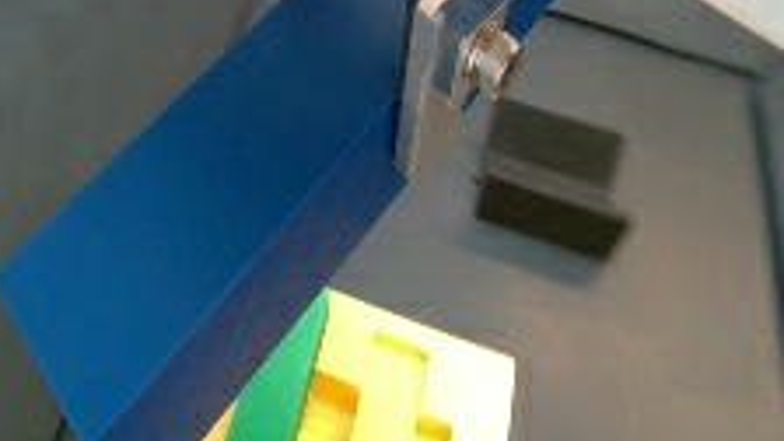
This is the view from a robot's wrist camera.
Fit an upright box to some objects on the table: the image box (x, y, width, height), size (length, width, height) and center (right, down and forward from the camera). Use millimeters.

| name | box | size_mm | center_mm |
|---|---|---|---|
| black plastic block | [476, 102, 154, 157] | [116, 89, 48] | [141, -38, 509] |

